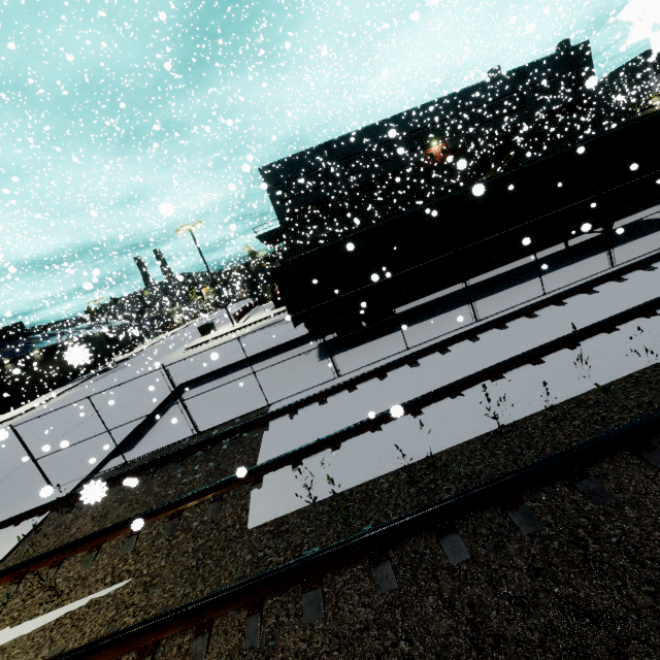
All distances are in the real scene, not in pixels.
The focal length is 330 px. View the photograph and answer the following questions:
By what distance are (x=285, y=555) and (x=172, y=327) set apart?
272 feet

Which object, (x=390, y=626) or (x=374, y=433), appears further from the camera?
(x=374, y=433)

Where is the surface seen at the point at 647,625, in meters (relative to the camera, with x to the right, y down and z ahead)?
(2.18, 2.03, 2.26)

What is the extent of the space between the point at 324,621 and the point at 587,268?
42.3 feet

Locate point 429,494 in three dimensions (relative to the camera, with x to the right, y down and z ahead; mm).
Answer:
(1205, 1992, 3996)

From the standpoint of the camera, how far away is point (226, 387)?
13977 mm

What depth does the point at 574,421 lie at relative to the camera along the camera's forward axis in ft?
14.1

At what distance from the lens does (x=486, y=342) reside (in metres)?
7.45

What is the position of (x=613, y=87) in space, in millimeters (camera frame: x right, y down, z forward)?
(52246, -44823, 60906)

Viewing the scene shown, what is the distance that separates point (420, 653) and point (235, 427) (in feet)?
19.2

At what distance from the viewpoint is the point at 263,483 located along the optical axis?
549 cm

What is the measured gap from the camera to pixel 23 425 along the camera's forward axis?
23953 millimetres

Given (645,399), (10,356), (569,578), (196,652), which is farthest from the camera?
(10,356)

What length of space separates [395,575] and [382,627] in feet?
1.46

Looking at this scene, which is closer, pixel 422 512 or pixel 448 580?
pixel 448 580

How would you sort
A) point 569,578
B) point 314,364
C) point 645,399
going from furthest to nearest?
1. point 314,364
2. point 645,399
3. point 569,578

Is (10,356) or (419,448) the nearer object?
(419,448)

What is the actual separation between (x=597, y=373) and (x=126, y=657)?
7.04 meters

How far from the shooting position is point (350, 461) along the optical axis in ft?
17.2

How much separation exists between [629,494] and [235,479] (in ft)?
17.2

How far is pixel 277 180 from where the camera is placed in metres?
38.2

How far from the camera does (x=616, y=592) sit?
8.17 ft

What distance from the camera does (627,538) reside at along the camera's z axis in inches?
110
